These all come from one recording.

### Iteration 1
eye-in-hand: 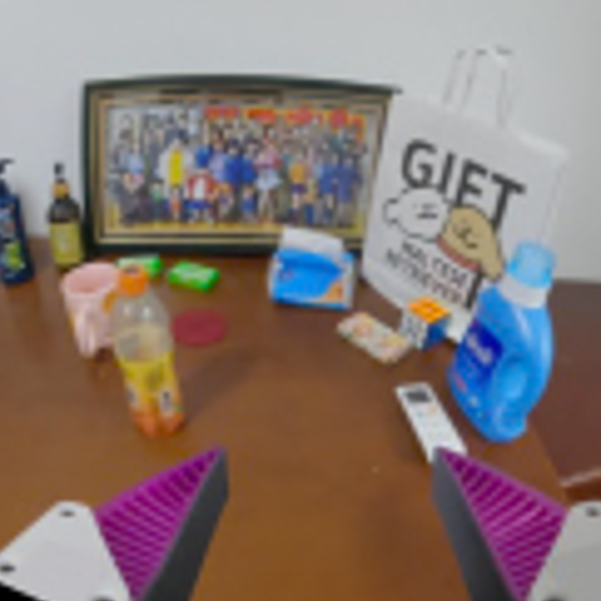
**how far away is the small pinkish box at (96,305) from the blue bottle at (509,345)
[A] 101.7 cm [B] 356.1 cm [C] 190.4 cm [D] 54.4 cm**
D


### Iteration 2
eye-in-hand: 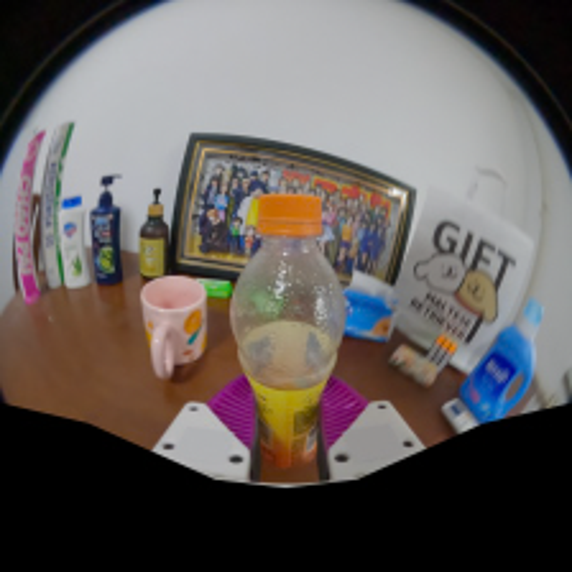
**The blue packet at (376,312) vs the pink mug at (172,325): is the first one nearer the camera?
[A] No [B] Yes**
A

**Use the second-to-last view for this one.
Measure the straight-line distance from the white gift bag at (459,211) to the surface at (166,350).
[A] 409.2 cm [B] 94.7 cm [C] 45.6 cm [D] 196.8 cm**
C

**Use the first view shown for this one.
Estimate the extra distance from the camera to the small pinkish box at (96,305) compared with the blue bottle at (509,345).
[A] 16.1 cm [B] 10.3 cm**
B

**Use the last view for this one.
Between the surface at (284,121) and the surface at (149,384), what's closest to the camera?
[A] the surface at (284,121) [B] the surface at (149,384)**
B

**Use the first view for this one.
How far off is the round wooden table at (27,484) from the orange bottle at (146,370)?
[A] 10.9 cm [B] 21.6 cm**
B

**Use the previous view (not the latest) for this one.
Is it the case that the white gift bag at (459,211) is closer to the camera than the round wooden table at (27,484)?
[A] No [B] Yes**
A

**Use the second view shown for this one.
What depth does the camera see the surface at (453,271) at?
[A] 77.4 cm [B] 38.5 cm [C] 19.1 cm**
B

